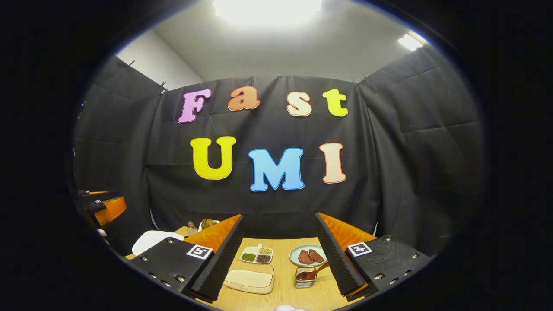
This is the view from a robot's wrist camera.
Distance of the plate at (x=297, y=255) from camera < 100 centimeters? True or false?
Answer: true
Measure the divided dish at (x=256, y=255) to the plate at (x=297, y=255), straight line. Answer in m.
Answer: 0.203 meters
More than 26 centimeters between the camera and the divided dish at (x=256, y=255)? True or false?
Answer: true
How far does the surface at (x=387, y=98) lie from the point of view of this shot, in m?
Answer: 0.693 meters
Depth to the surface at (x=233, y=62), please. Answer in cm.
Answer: 156.3 centimeters
